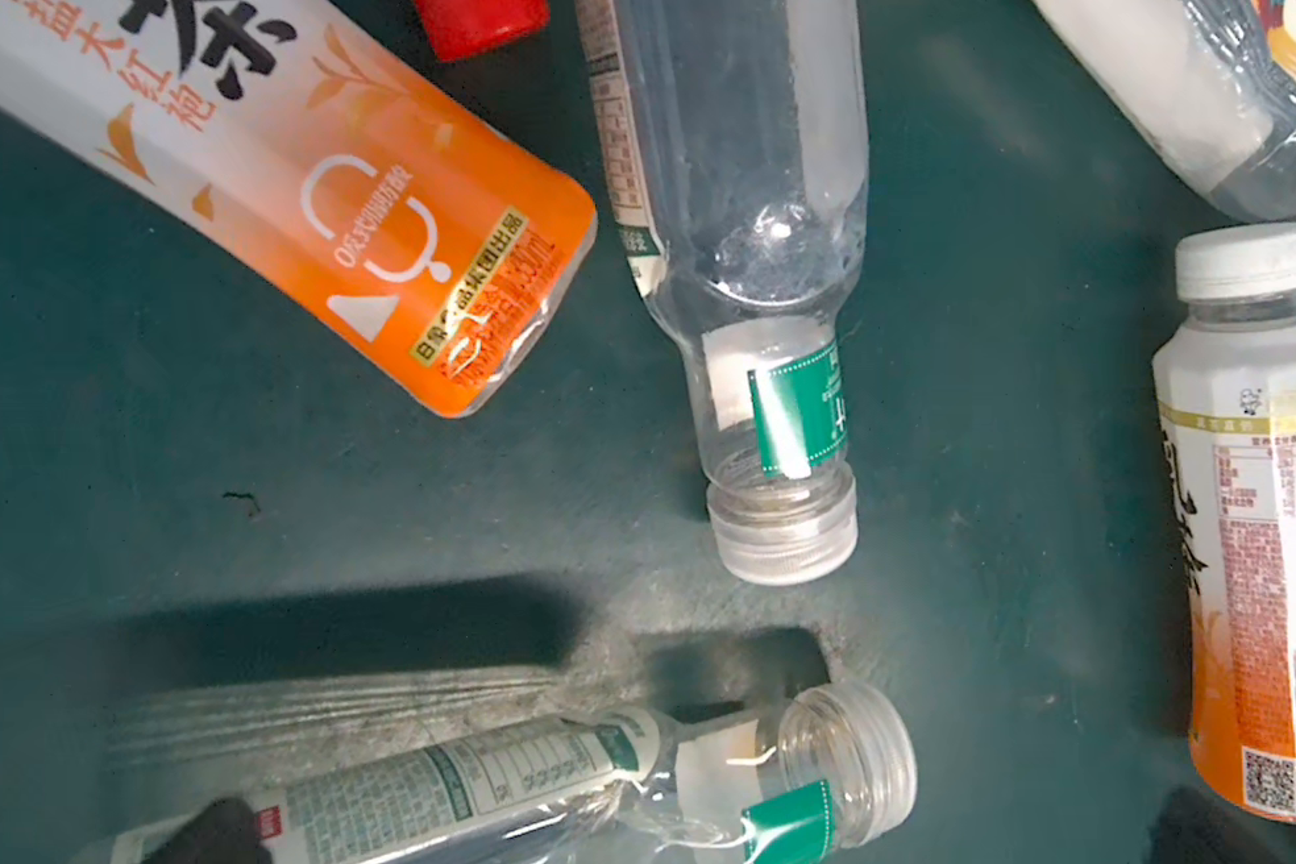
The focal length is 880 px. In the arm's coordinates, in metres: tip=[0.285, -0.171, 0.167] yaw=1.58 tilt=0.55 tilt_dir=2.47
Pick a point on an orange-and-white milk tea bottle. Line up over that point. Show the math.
Orange-and-white milk tea bottle: at (138, 19)
Going straight down, the gripper lands at: (489, 477)
Error right in the picture ≈ -0.068 m
Error up in the picture ≈ 0.096 m
Picture right, in the arm's axes = (cos(yaw), sin(yaw)) = (cos(1.58), sin(1.58)) = (-0.009, 1.000)
Picture up, in the arm's axes = (-sin(yaw), cos(yaw)) = (-1.000, -0.009)
Move = error right × picture right + error up × picture up = -0.068 × (-0.009, 1.000) + 0.096 × (-1.000, -0.009) = (-0.095, -0.069) m
Goal = tip + move = (0.285, -0.171) + (-0.095, -0.069) = (0.190, -0.240) m
Length of the move = √((-0.095)² + (-0.069)²) = 0.117 m
Lined up before the move (within 0.02 m)? 0.117 ≥ 0.02, so no
